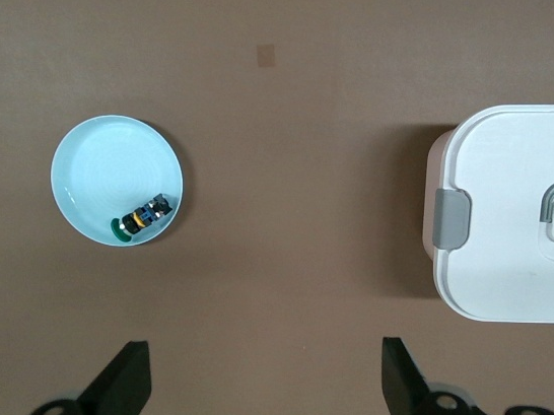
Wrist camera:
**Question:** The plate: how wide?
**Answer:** about 18.8 cm

